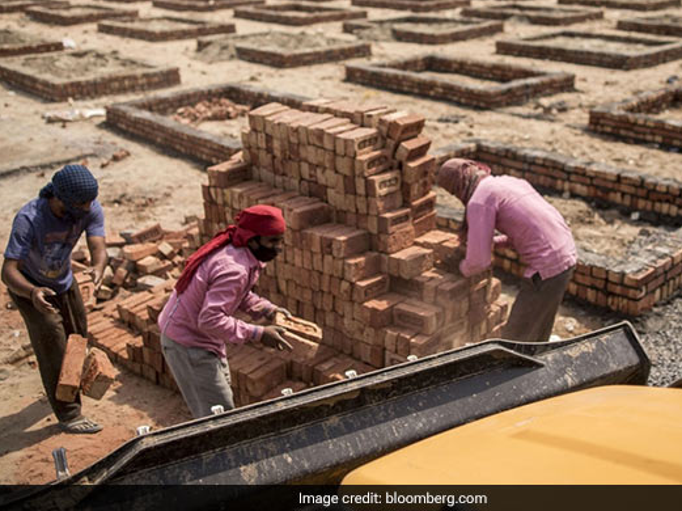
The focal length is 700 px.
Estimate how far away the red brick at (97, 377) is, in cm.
457.0
